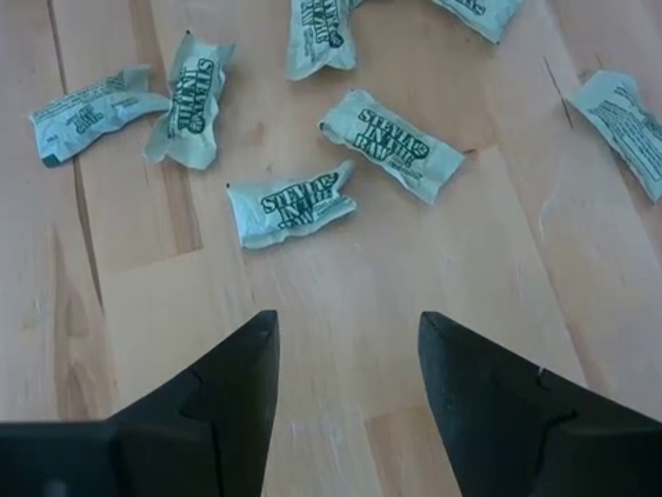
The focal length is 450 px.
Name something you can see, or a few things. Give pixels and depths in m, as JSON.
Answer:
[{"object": "sachet", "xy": [291, 207], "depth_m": 0.172}]

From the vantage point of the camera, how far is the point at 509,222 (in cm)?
18.5

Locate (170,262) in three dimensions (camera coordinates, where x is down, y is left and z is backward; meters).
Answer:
(0.006, 0.064, -0.175)

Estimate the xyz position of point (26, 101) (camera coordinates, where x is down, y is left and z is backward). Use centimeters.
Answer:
(-6.4, 13.3, -18.8)

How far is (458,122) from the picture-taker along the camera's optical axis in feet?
0.638

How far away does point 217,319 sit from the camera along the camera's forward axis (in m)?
0.171

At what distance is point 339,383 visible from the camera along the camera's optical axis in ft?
0.552

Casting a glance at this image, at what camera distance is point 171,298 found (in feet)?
0.565

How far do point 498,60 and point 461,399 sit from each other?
0.170m

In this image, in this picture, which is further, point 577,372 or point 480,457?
point 577,372

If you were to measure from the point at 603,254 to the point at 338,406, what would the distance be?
122 mm

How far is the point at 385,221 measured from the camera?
18.3cm

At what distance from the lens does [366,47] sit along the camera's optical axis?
0.200m

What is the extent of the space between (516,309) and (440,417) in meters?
0.098

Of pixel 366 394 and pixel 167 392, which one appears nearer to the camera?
pixel 167 392

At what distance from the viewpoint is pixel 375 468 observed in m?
0.162

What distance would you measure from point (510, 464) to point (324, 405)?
106mm

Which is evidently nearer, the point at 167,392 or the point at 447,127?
the point at 167,392
